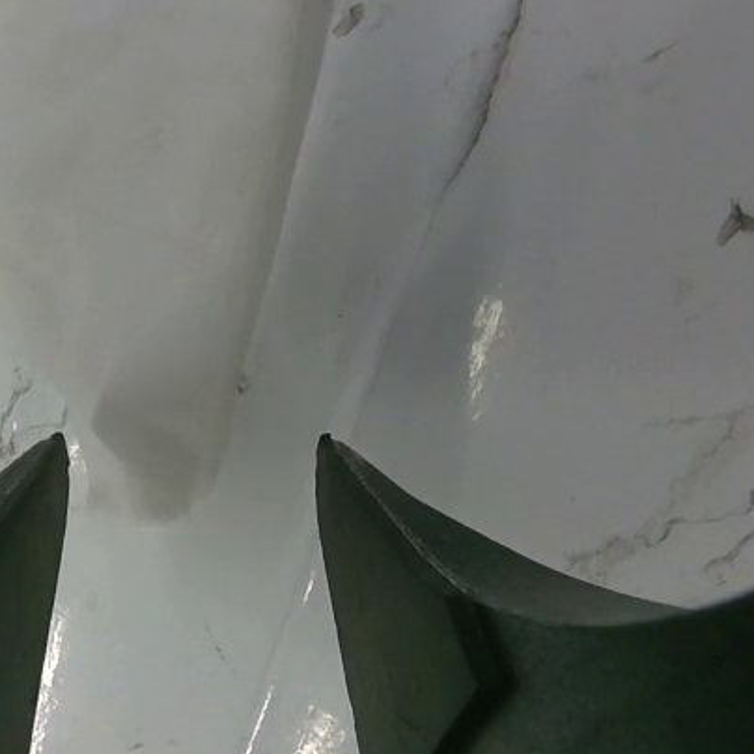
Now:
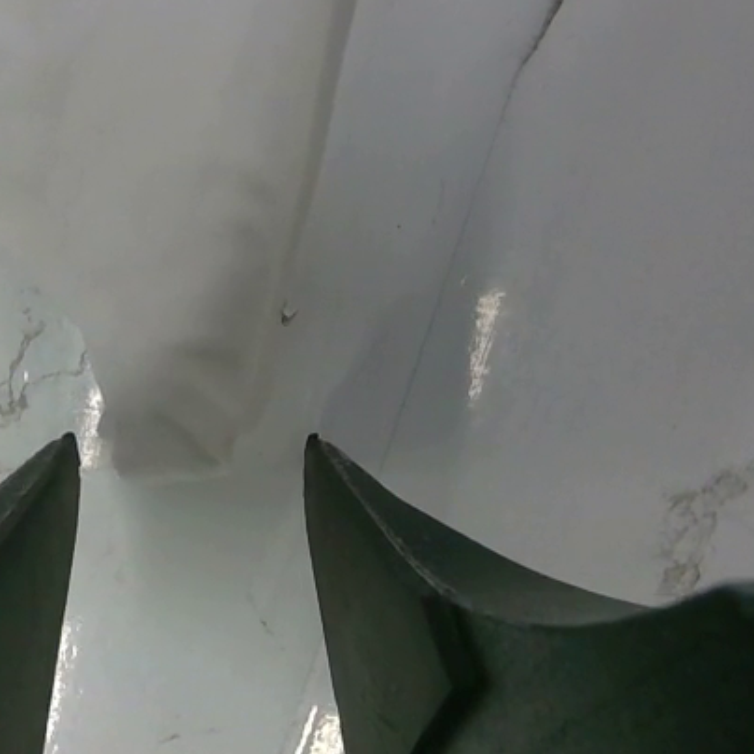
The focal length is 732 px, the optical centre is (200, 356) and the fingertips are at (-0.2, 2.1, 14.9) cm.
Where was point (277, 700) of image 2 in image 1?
[228, 717]
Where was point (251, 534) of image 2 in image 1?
[209, 573]
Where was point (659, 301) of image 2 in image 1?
[562, 389]
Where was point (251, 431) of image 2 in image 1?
[211, 486]
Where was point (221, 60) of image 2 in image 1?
[189, 170]
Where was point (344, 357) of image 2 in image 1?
[290, 425]
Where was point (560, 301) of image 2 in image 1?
[478, 384]
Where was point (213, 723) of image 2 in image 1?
[172, 735]
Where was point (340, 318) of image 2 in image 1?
[288, 391]
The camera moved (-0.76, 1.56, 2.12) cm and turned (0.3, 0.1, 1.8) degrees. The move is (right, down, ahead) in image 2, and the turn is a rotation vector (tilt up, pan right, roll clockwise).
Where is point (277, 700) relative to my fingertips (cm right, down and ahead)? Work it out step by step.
In image 1: (228, 717)
Lens distortion: small
Without the rotation = (228, 717) rotated by (-0.3, -0.1, -1.8) degrees = (238, 721)
Disparity in x = 238 - 277 = -39 px
Pixels from centre = 238 - 200 = 38 px
Depth = (focal length · move right - pixels from centre · move ahead) / disparity = (732 · (-0.76) - 38 · 2.12) / (-39) = (-556.32 - 80.56) / (-39) = -636.88 / (-39) = 16.3 cm
Right of the camera = (x - centre x) · depth / focal length = (277 - 200) · 16.3 / 732 = 1.7 cm
Down from the camera = (y - centre y) · depth / focal length = (700 - 356) · 16.3 / 732 = 7.7 cm
Offset = (right, down, depth) - fingertips = (1.7, 7.7, 16.3) - (-0.2, 2.1, 14.9) = (1.9, 5.6, 1.4) cm
Between the fingers? no
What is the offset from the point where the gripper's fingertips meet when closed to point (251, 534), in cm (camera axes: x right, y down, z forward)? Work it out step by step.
In image 1: (209, 573)
Lens distortion: small
Without the rotation = (209, 573) rotated by (-0.3, -0.1, -1.8) degrees = (215, 577)
Disparity in y = 577 - 534 = 43 px
Pixels from centre = 577 - 356 = 221 px
Depth = (focal length · move down - pixels from centre · move ahead) / disparity = (732 · 1.56 - 221 · 2.12) / 43 = (1141.92 - 468.52) / 43 = 673.4 / 43 = 15.7 cm
Right of the camera = (x - centre x) · depth / focal length = (251 - 200) · 15.7 / 732 = 1.1 cm
Down from the camera = (y - centre y) · depth / focal length = (534 - 356) · 15.7 / 732 = 3.8 cm
Offset = (right, down, depth) - fingertips = (1.1, 3.8, 15.7) - (-0.2, 2.1, 14.9) = (1.3, 1.7, 0.8) cm
Between the fingers? maybe
